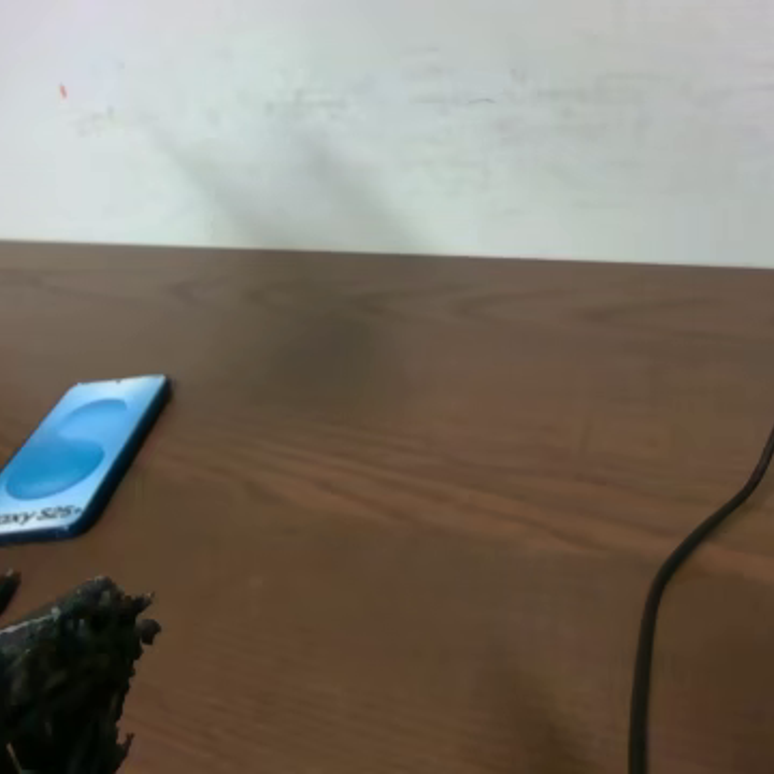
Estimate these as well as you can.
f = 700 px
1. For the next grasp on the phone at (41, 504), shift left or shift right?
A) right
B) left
B
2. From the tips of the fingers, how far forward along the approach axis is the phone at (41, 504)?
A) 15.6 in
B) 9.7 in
B
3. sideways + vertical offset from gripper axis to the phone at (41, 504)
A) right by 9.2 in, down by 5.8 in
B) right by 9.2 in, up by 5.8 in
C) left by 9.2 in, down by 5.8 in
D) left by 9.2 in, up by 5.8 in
C
